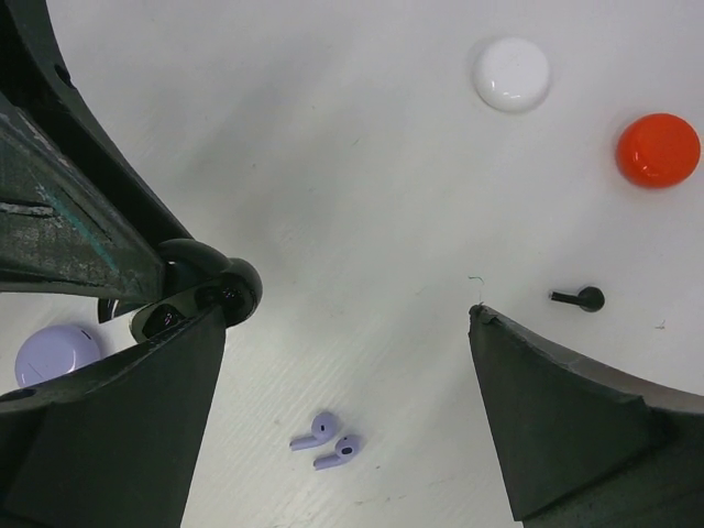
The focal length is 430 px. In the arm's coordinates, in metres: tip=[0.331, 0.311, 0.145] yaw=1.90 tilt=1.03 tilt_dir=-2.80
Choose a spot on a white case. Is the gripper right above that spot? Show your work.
White case: pixel (512, 74)
Spot straight below the gripper: (349, 319)
Gap right in the image ≈ 0.107 m
Gap up in the image ≈ 0.160 m
Image right, in the arm's axes = (cos(yaw), sin(yaw)) = (cos(1.90), sin(1.90)) = (-0.323, 0.946)
Image up, in the arm's axes = (-sin(yaw), cos(yaw)) = (-0.946, -0.323)
Move = gap right * image right + gap up * image up = 0.107 * (-0.323, 0.946) + 0.160 * (-0.946, -0.323) = (-0.186, 0.050) m
Target = tip + move = (0.331, 0.311) + (-0.186, 0.050) = (0.145, 0.361) m
Length of the move = sqrt((-0.186)^2 + 0.050^2) = 0.193 m
Lined up (within 0.02 m)? 0.193 >= 0.02, so no
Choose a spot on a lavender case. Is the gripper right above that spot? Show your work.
Lavender case: pixel (55, 354)
Spot straight below the gripper: (349, 319)
Gap right in the image ≈ -0.181 m
Gap up in the image ≈ -0.024 m
Image right, in the arm's axes = (cos(yaw), sin(yaw)) = (cos(1.90), sin(1.90)) = (-0.323, 0.946)
Image up, in the arm's axes = (-sin(yaw), cos(yaw)) = (-0.946, -0.323)
Move = gap right * image right + gap up * image up = -0.181 * (-0.323, 0.946) + (-0.024) * (-0.946, -0.323) = (0.081, -0.163) m
Target = tip + move = (0.331, 0.311) + (0.081, -0.163) = (0.412, 0.148) m
Length of the move = sqrt(0.081^2 + (-0.163)^2) = 0.182 m
Lined up (within 0.02 m)? 0.182 >= 0.02, so no
